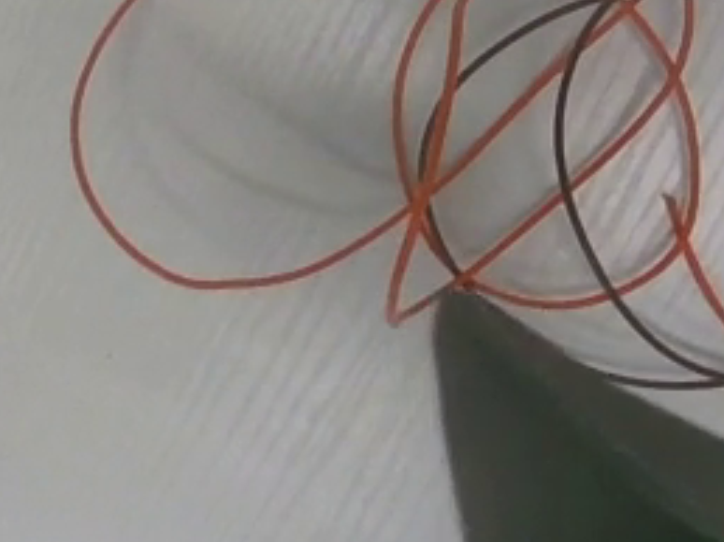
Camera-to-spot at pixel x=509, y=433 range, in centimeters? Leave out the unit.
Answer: 11.7
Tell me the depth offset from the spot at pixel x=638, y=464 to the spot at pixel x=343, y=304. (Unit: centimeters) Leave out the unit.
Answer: 17.6
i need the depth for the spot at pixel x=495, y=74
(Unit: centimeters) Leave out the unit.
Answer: 25.5
